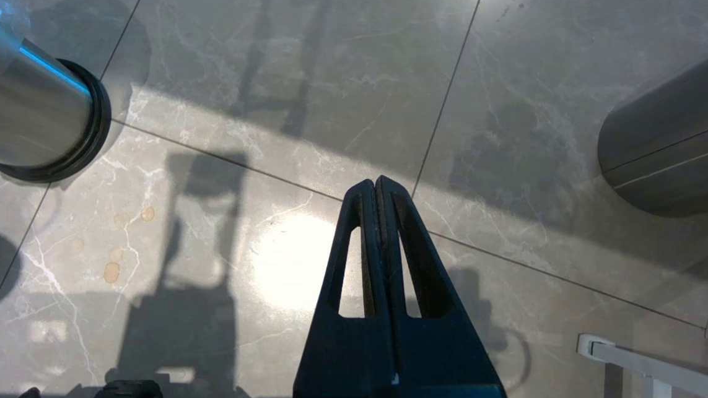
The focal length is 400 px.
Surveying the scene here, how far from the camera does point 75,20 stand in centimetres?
73.1

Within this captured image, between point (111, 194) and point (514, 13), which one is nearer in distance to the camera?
point (111, 194)

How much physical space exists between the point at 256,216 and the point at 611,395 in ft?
2.06

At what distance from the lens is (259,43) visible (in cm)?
72.2

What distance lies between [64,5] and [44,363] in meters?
0.65

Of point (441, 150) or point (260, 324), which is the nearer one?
point (260, 324)

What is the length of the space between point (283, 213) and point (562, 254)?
0.46 metres

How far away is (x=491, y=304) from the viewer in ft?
2.07

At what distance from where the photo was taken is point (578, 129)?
68.8 centimetres

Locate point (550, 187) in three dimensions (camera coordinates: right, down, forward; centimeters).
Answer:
(32.7, -1.8, 66.9)

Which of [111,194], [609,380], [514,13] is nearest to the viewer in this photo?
[609,380]

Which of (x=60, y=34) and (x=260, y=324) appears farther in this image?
(x=60, y=34)

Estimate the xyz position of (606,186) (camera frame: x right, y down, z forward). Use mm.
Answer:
(422, -20, 669)

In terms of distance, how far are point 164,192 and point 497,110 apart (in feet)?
1.95

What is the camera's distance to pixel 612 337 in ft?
2.06

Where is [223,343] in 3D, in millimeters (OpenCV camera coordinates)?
(-213, 235, 624)

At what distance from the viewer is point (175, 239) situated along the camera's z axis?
0.66 metres

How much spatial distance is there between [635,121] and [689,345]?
36.2 cm

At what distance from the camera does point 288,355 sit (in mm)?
620

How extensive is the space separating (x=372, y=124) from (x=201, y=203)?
0.32 metres

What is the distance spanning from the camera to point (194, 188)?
0.67 meters

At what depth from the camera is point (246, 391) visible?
610 mm

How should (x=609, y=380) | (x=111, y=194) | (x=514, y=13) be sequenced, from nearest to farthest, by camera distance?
(x=609, y=380) → (x=111, y=194) → (x=514, y=13)
